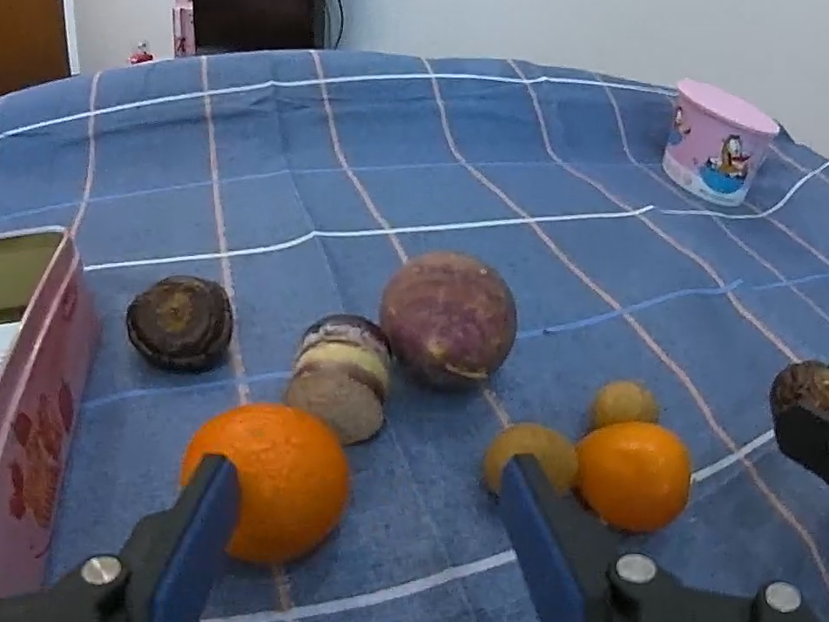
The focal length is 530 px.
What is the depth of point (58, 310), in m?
0.167
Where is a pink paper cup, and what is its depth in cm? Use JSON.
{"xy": [718, 140], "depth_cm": 34.6}
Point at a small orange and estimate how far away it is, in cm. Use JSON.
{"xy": [293, 466], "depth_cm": 12.9}
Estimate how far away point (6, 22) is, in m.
2.780
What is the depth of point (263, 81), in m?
0.365
